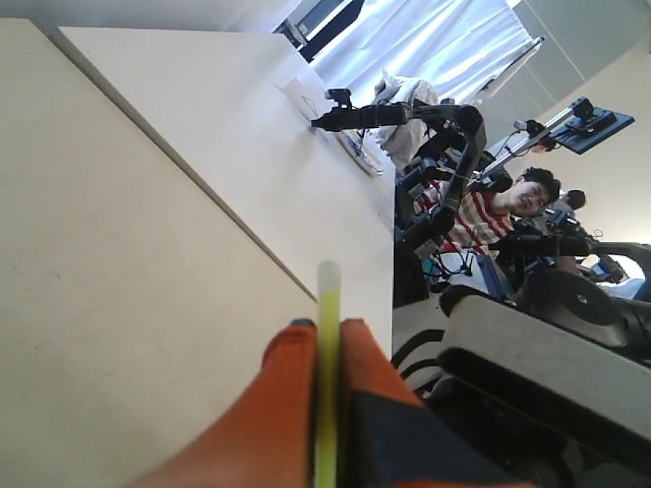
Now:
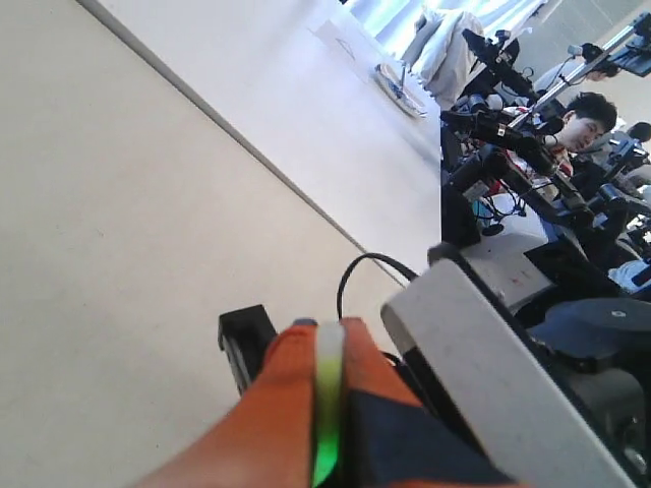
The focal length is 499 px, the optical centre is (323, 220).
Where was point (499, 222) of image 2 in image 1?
[447, 280]
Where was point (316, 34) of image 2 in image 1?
[283, 90]
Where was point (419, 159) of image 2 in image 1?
[374, 215]
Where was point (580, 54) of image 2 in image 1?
[524, 129]
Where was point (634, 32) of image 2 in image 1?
[572, 113]
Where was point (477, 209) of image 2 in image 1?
[427, 267]
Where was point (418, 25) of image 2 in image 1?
[378, 89]
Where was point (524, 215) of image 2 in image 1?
[470, 274]
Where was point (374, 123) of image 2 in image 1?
[334, 178]
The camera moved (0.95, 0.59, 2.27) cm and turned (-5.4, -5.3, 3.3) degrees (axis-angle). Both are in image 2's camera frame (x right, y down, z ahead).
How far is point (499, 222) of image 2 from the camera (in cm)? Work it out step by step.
Same point in image 1: (447, 280)
Lens distortion: small
With the camera's turn undone = (447, 280) rotated by (5.4, 5.3, -3.3) degrees = (498, 225)
Shift in y = 225 − 222 = 3 px, too small to triangulate
Estimated depth ≈ 129.1 cm
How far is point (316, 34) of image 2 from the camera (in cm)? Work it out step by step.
Same point in image 1: (283, 90)
Lens distortion: small
With the camera's turn undone = (283, 90) rotated by (5.4, 5.3, -3.3) degrees = (320, 40)
Shift in y = 40 − 34 = 6 px, too small to triangulate
Estimated depth ≈ 123.1 cm
